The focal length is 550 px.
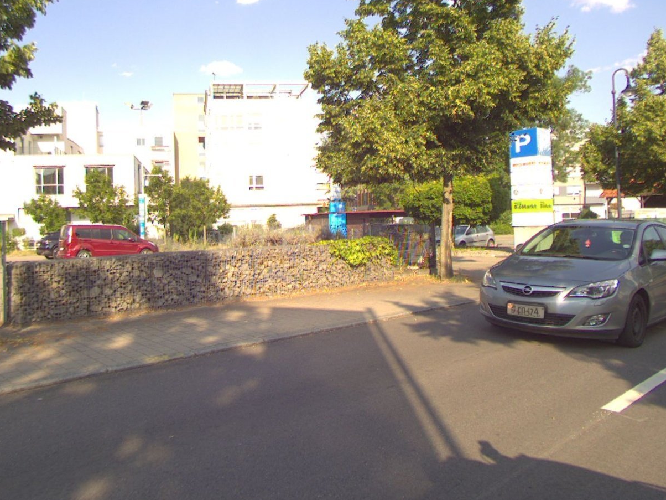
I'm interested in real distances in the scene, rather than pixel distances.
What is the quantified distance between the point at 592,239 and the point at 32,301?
7.66m

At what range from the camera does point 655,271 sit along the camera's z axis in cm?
737

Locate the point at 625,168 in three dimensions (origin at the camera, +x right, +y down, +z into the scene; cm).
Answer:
(1154, -318, 2367)

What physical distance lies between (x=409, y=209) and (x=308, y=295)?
17.3 metres

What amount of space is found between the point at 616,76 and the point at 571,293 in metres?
19.2

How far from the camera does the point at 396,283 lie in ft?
39.0

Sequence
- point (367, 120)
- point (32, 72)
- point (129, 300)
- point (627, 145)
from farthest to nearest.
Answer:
point (627, 145)
point (367, 120)
point (129, 300)
point (32, 72)

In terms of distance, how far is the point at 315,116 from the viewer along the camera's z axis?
12.8m

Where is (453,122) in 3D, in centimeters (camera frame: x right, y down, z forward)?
(265, -275, 1259)

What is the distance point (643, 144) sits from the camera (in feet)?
71.2

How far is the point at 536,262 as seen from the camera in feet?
23.8

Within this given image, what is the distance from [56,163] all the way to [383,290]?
1976 inches

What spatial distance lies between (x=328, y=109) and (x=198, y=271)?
5.67 metres

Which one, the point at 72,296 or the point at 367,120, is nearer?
the point at 72,296

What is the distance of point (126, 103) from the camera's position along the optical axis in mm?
28681

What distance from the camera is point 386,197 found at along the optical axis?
64.4 m

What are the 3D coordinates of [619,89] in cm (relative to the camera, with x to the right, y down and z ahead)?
(1097, -603, 2274)

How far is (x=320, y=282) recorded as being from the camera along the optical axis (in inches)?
426

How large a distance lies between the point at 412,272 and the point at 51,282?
875 centimetres

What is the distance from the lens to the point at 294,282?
33.8 ft

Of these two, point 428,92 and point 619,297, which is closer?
point 619,297

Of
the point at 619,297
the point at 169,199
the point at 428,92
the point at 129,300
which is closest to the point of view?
the point at 619,297

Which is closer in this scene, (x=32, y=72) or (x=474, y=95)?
(x=32, y=72)
